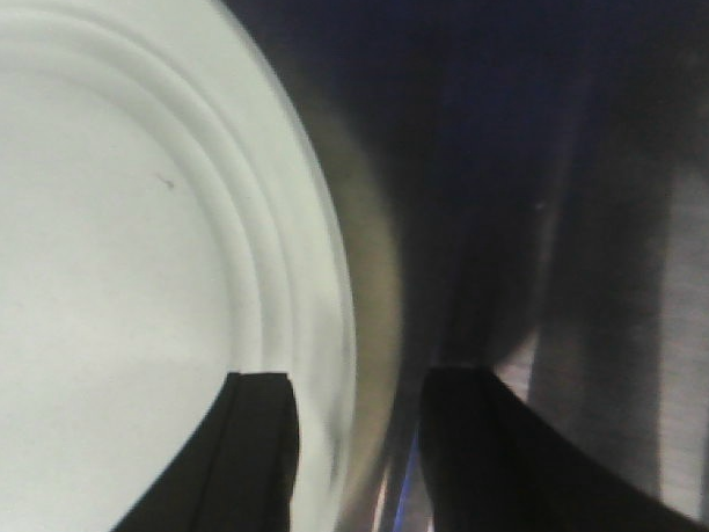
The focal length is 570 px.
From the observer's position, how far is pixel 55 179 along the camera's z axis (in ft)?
0.49

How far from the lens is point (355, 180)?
0.13 meters

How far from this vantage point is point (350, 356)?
0.12m

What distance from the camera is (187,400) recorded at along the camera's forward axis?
5.81 inches

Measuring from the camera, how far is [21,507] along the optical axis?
0.533ft

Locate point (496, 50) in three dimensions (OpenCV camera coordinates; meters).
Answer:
(0.030, -0.046, 0.121)

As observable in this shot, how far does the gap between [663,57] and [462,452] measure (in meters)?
0.09

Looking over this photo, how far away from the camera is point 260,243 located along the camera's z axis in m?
0.13

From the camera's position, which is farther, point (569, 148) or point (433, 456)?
point (569, 148)

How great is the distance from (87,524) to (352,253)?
106 millimetres

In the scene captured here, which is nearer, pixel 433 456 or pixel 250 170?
pixel 433 456

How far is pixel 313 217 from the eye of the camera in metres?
0.12

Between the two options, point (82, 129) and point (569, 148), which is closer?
point (569, 148)

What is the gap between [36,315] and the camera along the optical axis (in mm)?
157

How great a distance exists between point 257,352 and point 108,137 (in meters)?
0.07

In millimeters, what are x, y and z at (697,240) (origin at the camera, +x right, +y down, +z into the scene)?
(66, -5, 112)

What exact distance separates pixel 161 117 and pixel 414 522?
11.4 cm

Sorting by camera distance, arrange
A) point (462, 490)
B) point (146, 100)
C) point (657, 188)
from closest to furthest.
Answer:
point (462, 490), point (657, 188), point (146, 100)

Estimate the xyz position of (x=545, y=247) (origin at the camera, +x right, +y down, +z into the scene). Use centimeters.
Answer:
(4.0, -0.4, 12.2)

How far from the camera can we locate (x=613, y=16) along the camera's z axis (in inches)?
4.48

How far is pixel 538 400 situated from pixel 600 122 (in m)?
0.06

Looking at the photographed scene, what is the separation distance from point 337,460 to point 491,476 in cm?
5.6

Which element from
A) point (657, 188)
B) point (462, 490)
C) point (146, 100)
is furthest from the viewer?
point (146, 100)
